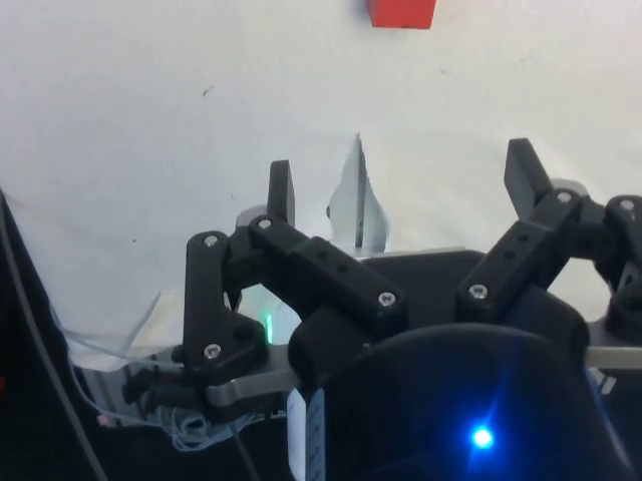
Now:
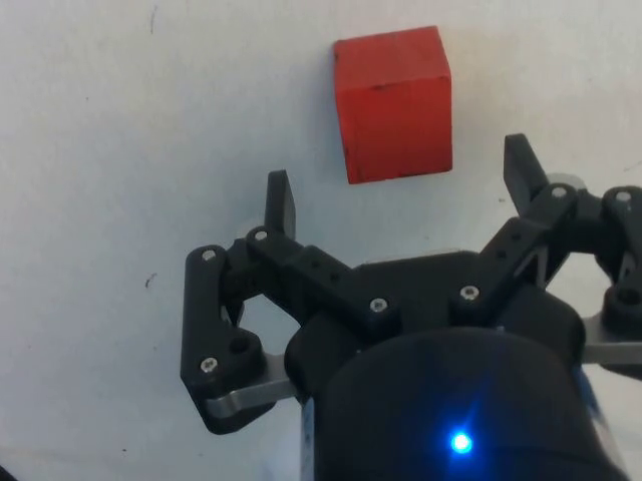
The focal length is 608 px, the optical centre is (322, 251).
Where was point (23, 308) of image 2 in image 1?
[108, 96]
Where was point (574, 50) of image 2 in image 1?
out of view
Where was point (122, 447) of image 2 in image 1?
[133, 238]
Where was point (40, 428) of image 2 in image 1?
[75, 209]
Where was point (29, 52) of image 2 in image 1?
out of view
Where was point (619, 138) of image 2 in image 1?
[512, 43]
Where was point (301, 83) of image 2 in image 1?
out of view
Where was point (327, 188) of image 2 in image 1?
[343, 42]
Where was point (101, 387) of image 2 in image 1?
[139, 177]
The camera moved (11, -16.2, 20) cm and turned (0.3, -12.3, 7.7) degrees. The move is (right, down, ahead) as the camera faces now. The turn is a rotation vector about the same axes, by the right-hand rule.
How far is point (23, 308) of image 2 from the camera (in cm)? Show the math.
Same point in image 1: (108, 96)
Lens distortion: small
Without the rotation = (108, 96) rotated by (-0.3, 12.3, -7.7) degrees = (229, 127)
Shift in x = 229 − 23 = 206 px
Pixels from centre = 229 − 322 = -93 px
Depth = (focal length × move right − pixels from centre × move ahead) / shift = (608 × 11 − (-93) × 20) / 206 = (6688 − (-1860)) / 206 = 8548 / 206 = 41.5 cm
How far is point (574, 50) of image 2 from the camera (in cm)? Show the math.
Same point in image 1: out of view, so can't triangulate
Estimated depth ≈ 29.6 cm
